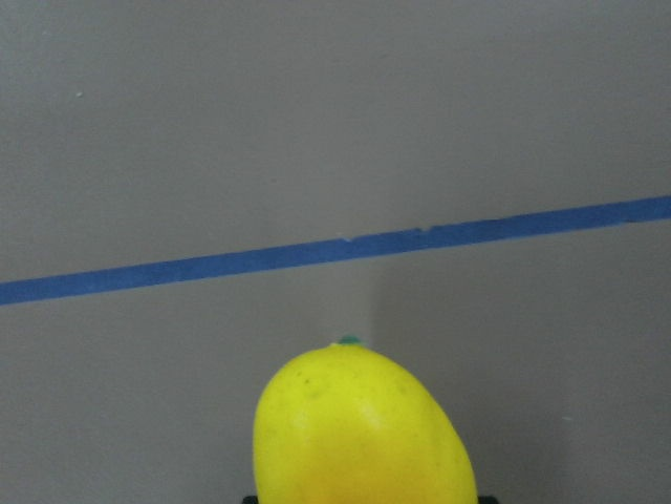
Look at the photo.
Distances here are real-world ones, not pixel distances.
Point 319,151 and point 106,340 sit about 12.9 cm from each other.
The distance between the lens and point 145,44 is 22.2 cm.
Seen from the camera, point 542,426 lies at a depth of 21.2 cm.
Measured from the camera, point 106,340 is 22.0 cm away.
